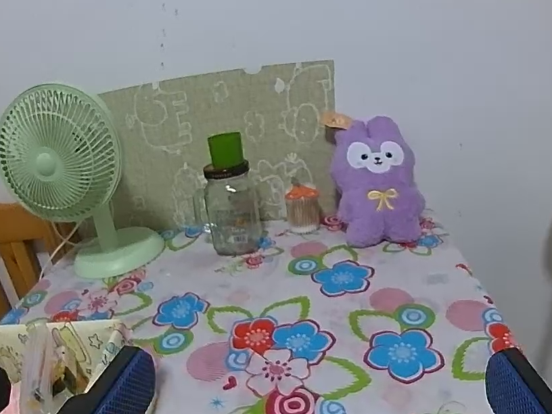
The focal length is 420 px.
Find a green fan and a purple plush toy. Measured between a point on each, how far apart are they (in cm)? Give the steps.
Green fan: pixel (57, 144), depth ≈ 48.5 cm
Purple plush toy: pixel (381, 205), depth ≈ 62.4 cm
Difference in the image plane ≈ 46.1 cm
Depth difference = 62.4 − 48.5 = 13.9 cm
Total distance = √(difference in the image plane² + depth difference²) = √(46.1² + 13.9²) = 48.1 cm
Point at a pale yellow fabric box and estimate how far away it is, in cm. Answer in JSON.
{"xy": [95, 343], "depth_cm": 33.1}
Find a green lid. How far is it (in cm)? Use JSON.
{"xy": [226, 150], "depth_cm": 60.1}
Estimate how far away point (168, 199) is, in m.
0.765
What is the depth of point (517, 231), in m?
0.805
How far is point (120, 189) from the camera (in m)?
0.753
